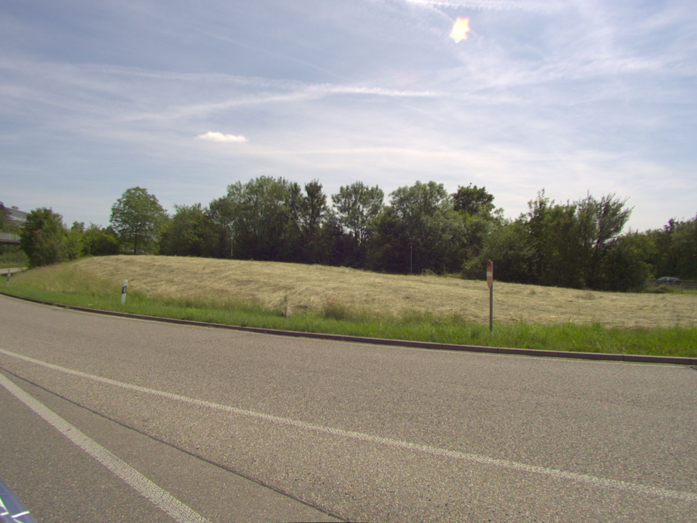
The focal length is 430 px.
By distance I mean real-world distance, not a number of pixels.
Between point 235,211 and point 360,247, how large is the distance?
1863 cm

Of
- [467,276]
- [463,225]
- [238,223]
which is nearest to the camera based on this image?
[467,276]

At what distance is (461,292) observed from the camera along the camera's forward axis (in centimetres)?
1978

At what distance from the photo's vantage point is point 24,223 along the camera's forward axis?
60.1 meters

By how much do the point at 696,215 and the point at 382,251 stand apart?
50585 mm

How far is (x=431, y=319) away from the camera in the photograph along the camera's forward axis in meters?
11.1

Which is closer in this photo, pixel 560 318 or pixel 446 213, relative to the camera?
pixel 560 318

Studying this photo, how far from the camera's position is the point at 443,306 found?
14002mm

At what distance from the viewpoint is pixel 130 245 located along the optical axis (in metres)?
67.5

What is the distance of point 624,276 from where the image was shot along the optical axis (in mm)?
34697

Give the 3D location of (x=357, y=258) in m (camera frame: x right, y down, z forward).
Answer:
(0.99, -0.31, 50.68)

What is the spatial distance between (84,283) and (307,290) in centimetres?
1709

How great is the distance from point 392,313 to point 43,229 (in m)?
58.1

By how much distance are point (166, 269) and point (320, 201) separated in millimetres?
30359

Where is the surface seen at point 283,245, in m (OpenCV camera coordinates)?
(-8.47, -2.02, 56.17)

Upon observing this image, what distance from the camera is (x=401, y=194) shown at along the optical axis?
156 feet

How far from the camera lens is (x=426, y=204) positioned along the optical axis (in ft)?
150

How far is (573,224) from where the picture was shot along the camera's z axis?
3610cm

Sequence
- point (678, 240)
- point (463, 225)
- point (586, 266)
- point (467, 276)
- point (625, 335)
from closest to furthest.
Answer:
point (625, 335) < point (586, 266) < point (467, 276) < point (463, 225) < point (678, 240)

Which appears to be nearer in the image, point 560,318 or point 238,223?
point 560,318

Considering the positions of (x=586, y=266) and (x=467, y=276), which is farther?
(x=467, y=276)

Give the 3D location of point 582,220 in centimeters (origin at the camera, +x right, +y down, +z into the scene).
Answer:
(1847, -313, 3520)

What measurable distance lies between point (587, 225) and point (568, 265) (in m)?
3.31
